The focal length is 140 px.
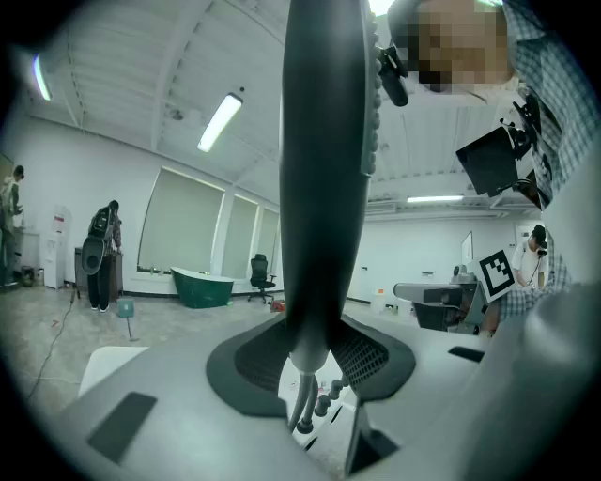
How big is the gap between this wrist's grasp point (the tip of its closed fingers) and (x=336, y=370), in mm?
1522

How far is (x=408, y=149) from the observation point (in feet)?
6.041

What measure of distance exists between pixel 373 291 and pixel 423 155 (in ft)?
12.377

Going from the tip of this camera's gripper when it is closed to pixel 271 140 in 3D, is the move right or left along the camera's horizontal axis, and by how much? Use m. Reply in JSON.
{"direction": "left", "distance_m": 0.553}

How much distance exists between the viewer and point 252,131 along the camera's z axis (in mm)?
1927

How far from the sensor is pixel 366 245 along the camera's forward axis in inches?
170.71

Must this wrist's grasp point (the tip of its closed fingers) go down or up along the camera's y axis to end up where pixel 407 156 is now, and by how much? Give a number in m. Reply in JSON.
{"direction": "up", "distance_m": 1.572}

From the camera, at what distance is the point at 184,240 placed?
2647 millimetres

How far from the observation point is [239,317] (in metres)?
2.273

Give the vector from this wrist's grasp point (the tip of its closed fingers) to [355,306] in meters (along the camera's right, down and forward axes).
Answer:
(1.523, 1.901, 3.677)

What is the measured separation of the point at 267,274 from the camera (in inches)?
168.01

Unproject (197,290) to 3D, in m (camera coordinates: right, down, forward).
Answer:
(-1.975, 0.953, 2.218)

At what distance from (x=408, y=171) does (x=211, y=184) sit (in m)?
4.517

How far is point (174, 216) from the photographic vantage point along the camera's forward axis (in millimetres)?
2440

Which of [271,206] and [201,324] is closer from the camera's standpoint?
[201,324]

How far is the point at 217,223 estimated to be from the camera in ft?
10.702

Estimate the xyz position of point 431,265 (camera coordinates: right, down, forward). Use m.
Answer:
(3.508, 0.694, 3.062)

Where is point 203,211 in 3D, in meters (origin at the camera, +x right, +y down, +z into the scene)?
(-2.401, -0.681, 2.971)

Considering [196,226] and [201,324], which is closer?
[201,324]

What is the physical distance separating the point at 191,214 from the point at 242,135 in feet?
6.860

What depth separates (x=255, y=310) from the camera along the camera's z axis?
2730 millimetres

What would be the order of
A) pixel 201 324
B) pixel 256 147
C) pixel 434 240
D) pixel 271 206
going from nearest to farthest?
pixel 201 324 → pixel 256 147 → pixel 434 240 → pixel 271 206

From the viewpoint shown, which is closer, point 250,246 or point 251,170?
point 251,170

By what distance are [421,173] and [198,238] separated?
203.15 inches

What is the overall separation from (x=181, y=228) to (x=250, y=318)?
8.018ft

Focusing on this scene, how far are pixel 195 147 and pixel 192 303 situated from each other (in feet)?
10.120

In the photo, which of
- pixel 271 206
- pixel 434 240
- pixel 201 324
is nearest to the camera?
pixel 201 324
